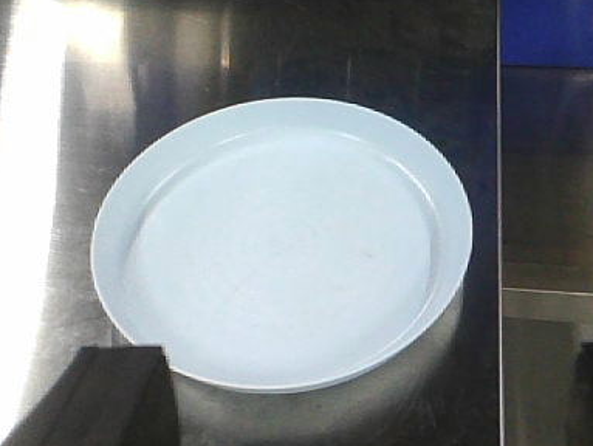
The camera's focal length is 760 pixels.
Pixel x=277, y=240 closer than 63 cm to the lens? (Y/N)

Y

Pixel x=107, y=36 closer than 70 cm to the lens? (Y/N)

Y

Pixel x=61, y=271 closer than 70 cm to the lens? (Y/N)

Y

